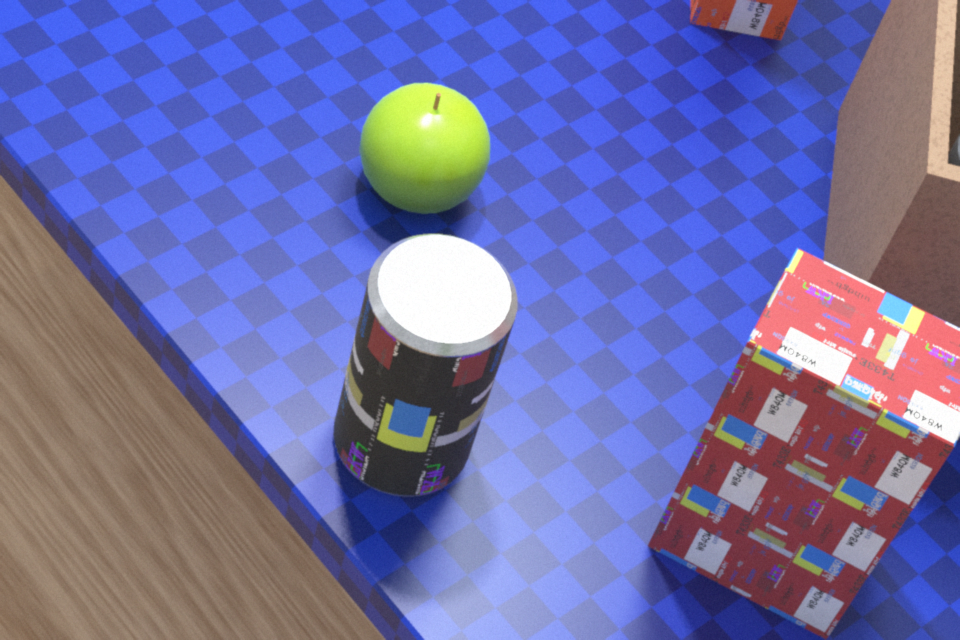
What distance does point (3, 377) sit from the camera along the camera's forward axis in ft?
5.863

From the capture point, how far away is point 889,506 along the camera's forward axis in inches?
35.67

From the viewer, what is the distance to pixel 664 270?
43.67 inches

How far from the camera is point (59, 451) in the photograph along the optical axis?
1.755m

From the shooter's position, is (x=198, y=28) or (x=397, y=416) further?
(x=198, y=28)

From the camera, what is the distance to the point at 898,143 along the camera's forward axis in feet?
3.356

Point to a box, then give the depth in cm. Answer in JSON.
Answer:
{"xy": [817, 445], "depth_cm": 89.9}

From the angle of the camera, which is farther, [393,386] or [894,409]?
[393,386]

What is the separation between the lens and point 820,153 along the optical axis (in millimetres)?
1181

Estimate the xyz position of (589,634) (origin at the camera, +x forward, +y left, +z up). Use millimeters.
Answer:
(971, -50, -144)

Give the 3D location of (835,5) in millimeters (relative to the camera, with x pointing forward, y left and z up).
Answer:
(1256, -210, 186)

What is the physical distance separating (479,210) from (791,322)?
26.7cm

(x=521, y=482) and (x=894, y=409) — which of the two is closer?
(x=894, y=409)

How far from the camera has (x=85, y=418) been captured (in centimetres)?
177.8

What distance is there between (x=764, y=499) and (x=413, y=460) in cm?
15.9

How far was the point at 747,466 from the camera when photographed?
3.052ft

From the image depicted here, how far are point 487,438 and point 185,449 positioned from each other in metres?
0.795

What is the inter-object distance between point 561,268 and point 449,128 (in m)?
0.097
